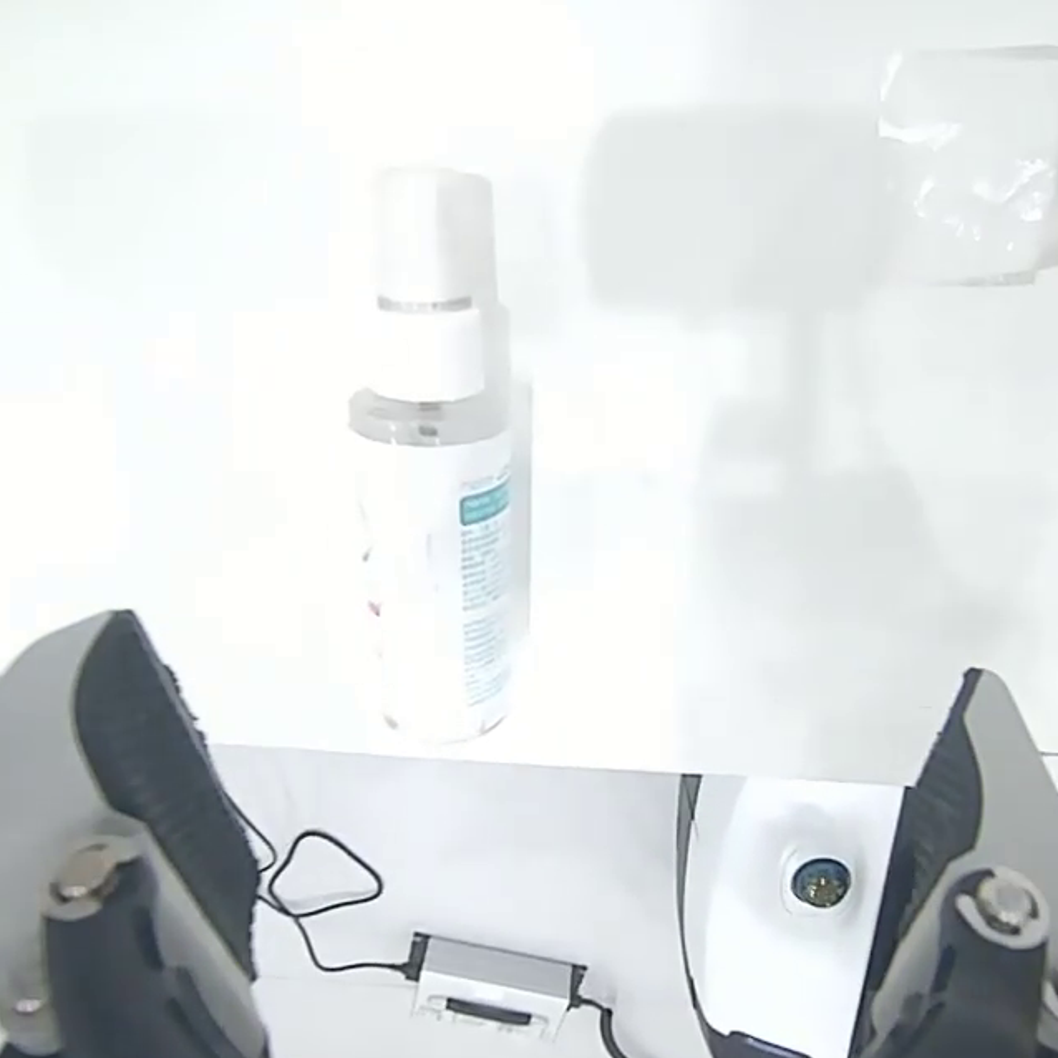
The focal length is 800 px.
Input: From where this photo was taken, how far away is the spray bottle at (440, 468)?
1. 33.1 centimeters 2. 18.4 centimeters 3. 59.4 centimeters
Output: 2. 18.4 centimeters
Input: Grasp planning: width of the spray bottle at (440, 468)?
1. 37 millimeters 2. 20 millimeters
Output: 1. 37 millimeters
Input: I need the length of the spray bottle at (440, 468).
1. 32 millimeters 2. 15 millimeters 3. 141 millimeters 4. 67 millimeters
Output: 3. 141 millimeters
